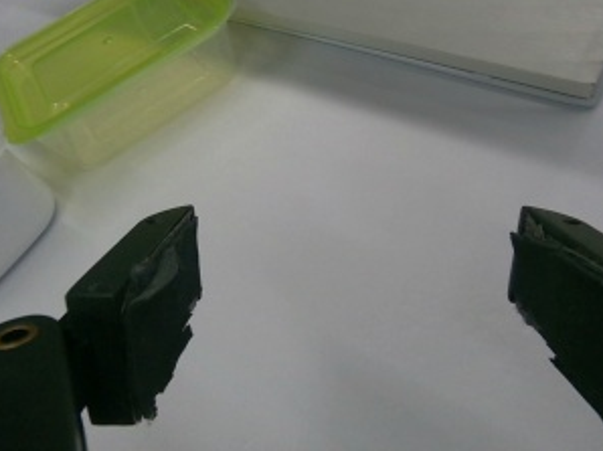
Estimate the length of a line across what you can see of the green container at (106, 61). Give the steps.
Actual size ~ 14.7 cm
Edges: (4, 134), (232, 4)
Size in pixels = sqrt((232 - 4)**2 + (134 - 4)**2) = 262 px
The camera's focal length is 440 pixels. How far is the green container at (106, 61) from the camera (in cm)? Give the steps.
Depth = focal length * actual size / size in pixels = 440 * 14.7 / 262 = 24.7 cm
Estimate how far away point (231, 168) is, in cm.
25.9
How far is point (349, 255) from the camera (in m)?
0.211
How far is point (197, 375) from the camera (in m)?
0.195
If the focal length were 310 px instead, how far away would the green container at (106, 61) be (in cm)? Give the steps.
Depth = focal length * actual size / size in pixels = 310 * 14.7 / 262 = 17.4 cm
